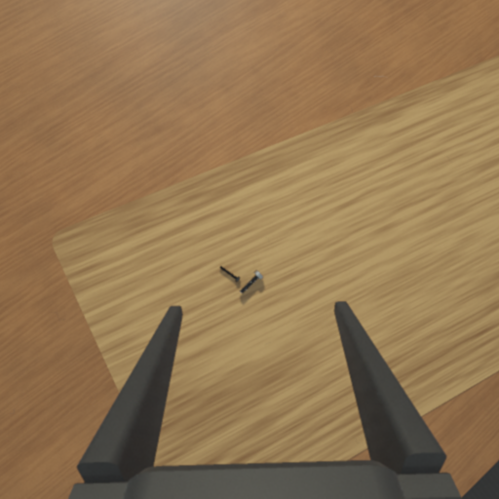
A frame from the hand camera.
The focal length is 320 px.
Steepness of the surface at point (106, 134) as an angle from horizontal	0°
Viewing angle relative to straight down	7°
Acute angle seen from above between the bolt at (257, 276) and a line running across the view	44°
